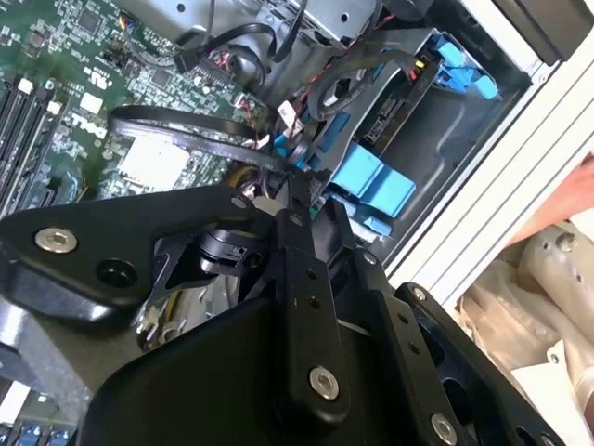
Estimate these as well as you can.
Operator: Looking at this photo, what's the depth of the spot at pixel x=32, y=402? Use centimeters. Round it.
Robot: 28
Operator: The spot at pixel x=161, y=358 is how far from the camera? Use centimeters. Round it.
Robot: 6
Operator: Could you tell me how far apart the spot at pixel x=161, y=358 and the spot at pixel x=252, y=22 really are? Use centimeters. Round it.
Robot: 31
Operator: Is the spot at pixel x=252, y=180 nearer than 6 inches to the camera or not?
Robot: No.
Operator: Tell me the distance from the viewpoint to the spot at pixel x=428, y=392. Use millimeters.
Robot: 71
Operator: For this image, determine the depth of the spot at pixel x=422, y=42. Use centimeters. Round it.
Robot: 20
